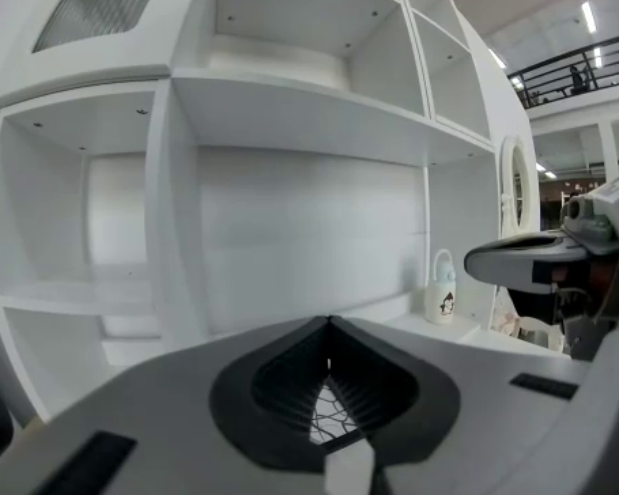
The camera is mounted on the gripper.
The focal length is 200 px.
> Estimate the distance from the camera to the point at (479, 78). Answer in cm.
around 34.3 centimeters
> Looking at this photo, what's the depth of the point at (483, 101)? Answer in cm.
around 35.3 centimeters
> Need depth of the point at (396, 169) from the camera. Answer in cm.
around 57.9 centimeters
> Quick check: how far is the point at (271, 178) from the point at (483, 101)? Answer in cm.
around 60.7 centimeters
